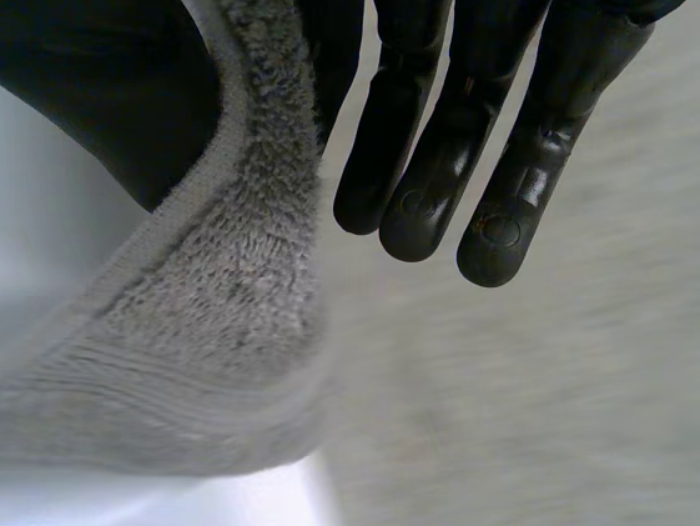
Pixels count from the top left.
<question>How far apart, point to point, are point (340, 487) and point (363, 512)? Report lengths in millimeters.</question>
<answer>39 mm</answer>
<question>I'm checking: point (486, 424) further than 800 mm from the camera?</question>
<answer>no</answer>
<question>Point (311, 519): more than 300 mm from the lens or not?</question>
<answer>yes</answer>
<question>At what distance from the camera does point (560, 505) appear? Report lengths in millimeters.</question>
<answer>523 mm</answer>
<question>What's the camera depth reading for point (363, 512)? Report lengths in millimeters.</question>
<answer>572 mm</answer>
